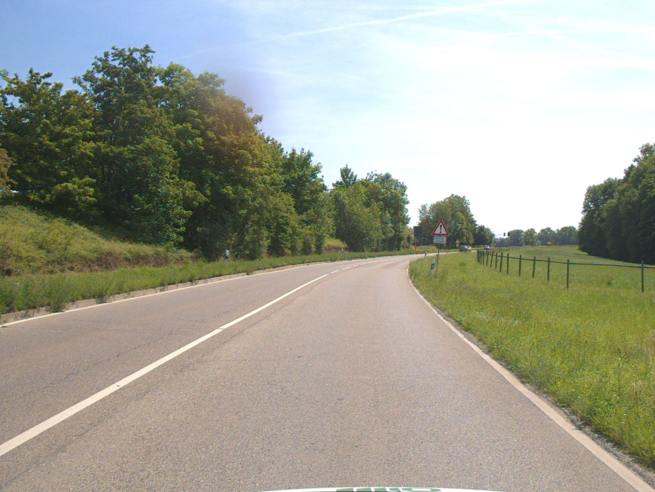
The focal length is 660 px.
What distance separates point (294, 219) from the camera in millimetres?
64276

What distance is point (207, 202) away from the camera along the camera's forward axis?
4541 cm

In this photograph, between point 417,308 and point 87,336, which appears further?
point 417,308

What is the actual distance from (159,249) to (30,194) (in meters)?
6.39

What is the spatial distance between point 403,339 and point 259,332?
7.81 ft

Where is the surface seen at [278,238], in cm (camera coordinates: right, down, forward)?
(-427, -67, 5733)

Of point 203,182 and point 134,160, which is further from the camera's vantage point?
point 203,182

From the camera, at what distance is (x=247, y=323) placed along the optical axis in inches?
482

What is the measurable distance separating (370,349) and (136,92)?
32.0 meters

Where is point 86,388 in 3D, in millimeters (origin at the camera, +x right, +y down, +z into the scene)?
(-2404, 1357, 6709)

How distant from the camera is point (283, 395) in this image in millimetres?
6728

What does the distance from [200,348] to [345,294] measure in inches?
417

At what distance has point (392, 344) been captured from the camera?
1004 cm

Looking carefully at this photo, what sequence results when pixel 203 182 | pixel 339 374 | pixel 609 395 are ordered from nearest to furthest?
pixel 609 395 → pixel 339 374 → pixel 203 182

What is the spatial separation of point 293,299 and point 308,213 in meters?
54.2

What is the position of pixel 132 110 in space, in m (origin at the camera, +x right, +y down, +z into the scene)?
(-10.56, -6.97, 36.16)

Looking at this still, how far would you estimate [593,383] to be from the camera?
6.45 meters

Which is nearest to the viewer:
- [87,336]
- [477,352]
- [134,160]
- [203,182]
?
[477,352]

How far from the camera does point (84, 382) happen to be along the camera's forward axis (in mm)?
7114

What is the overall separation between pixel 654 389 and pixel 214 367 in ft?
15.7

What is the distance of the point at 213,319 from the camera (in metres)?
12.8

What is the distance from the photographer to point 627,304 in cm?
2002

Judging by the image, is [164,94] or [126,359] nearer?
[126,359]
